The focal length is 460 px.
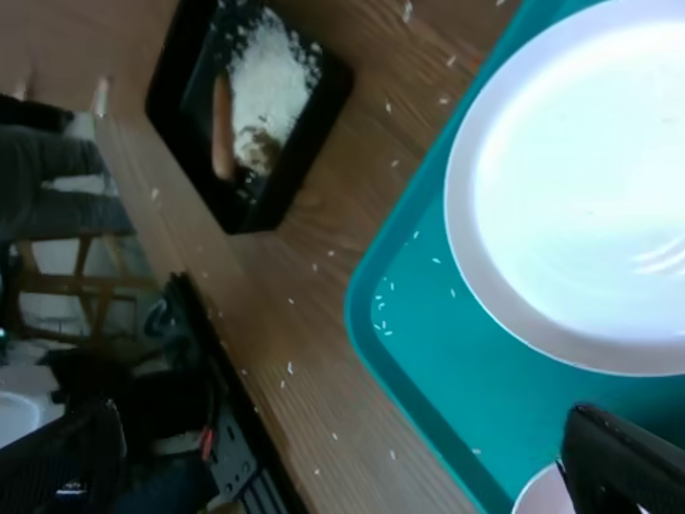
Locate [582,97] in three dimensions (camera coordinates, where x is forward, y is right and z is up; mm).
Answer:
(253, 133, 88)

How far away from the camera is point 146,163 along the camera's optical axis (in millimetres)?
634

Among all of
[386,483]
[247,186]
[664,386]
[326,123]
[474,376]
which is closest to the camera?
[664,386]

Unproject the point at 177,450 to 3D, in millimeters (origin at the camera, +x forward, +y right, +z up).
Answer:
(441, -158, -185)

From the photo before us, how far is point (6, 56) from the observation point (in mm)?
651

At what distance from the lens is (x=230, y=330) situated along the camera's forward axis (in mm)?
484

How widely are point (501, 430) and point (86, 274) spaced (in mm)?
1471

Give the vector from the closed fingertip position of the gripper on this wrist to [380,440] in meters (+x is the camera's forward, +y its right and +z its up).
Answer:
(0.253, 0.029, -0.103)

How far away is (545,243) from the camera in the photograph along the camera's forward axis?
10.52 inches

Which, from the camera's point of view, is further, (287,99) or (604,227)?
(287,99)

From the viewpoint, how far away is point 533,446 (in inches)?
10.64

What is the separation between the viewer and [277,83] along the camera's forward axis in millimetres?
436

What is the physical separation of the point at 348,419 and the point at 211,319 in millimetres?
214

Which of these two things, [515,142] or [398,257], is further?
[398,257]

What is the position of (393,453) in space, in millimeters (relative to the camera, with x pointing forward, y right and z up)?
(339, 37, -144)

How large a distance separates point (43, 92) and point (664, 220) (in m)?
0.822

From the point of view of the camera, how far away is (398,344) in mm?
339

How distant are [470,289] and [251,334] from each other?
0.252m

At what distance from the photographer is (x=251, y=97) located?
462mm

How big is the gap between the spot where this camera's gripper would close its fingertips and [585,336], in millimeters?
203

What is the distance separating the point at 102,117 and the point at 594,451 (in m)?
0.843

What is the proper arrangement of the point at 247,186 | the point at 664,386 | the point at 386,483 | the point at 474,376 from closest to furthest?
1. the point at 664,386
2. the point at 474,376
3. the point at 386,483
4. the point at 247,186

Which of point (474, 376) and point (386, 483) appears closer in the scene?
point (474, 376)

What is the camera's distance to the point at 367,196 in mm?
365

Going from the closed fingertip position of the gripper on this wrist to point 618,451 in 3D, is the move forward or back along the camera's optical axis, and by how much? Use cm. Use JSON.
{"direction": "back", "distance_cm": 1.9}

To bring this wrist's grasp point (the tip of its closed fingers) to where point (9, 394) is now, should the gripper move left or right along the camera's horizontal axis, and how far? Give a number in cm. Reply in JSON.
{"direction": "left", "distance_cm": 23.3}

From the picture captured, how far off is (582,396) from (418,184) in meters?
0.164
